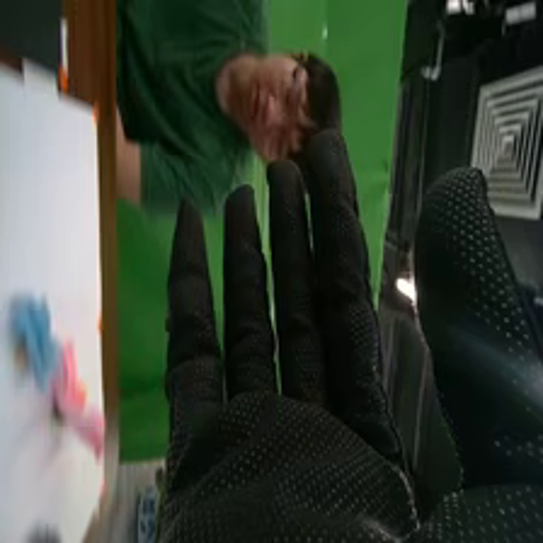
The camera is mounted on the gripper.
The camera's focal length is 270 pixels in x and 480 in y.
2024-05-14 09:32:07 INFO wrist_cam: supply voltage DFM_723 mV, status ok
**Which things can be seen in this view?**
A black gloved hand, a person in a green shirt, a green backdrop, a white surface with blurry blue and pink items, and a panel with nested squares.

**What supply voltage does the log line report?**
The log line reports a supply voltage of DFM_723 mV.

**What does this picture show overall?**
A sideways view shows an open hand in a dotted black glove, with someone in front of a bright green backdrop and a white work surface to one side.

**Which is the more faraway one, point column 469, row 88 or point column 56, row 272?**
point column 469, row 88

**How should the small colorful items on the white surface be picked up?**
Pinch them gently with light pressure, since they may be soft and easy to squash.

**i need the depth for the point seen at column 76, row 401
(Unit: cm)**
around 26.7 cm

